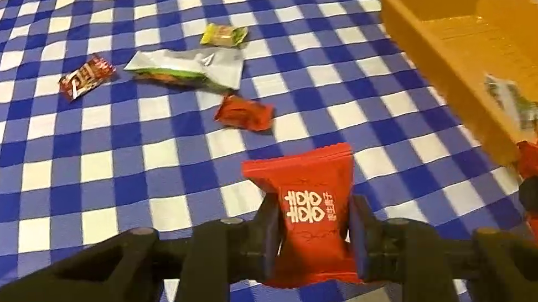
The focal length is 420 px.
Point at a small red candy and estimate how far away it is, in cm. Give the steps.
Position in the image: (244, 112)
Opposite edges: (217, 107), (273, 119)
Apparent size = sqrt((273 - 217)^2 + (119 - 107)^2) = 57 px
Real size ≈ 4.7 cm
Depth = focal length * real size / apparent size = 420 * 4.7 / 57 = 34.6 cm
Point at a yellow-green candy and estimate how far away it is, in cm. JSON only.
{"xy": [223, 35], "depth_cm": 41.3}
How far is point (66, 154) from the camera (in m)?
0.29
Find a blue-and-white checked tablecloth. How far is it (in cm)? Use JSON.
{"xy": [24, 151], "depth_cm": 28.7}
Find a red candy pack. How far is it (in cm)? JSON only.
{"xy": [309, 220], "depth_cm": 12.7}
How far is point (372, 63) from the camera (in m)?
0.42
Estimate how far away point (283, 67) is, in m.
0.40
